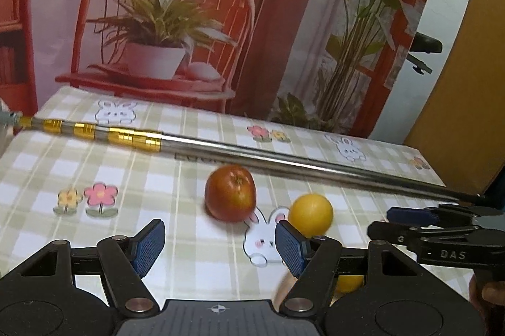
If the lemon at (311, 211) shifted slightly left in the frame, would the horizontal distance between the lemon and the apple shrink?
Yes

If a finger tracing straight across the picture must touch the apple before the lemon, does it start from the left or right?
Left

